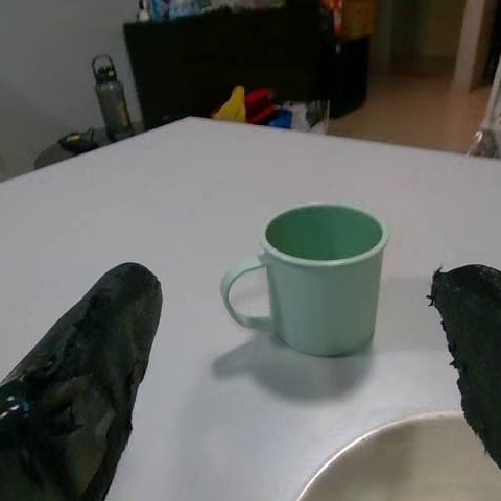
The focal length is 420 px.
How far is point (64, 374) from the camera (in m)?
0.062
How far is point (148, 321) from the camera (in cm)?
8.8
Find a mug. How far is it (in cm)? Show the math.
Position in the image: (342, 282)
Opposite edges: (237, 265), (379, 287)
Apparent size = √((379 − 237)² + (287 − 265)²) = 144 px
Physical size ≈ 9.4 cm
Depth = focal length × physical size / apparent size = 420 × 9.4 / 144 = 27.4 cm
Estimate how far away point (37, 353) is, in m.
0.064
